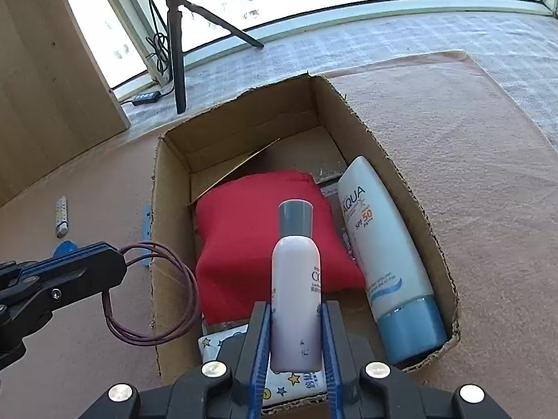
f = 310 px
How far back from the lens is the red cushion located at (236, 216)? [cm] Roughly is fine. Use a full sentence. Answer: Measured from the camera, the red cushion located at (236, 216) is 21 centimetres away.
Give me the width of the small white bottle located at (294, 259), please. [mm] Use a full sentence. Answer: Measured across, the small white bottle located at (294, 259) comes to 19 millimetres.
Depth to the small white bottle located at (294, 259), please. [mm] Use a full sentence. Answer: Along the camera's viewing axis, the small white bottle located at (294, 259) is 121 millimetres out.
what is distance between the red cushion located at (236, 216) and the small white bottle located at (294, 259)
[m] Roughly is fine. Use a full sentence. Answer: The real-world distance between the red cushion located at (236, 216) and the small white bottle located at (294, 259) is approximately 0.10 metres.
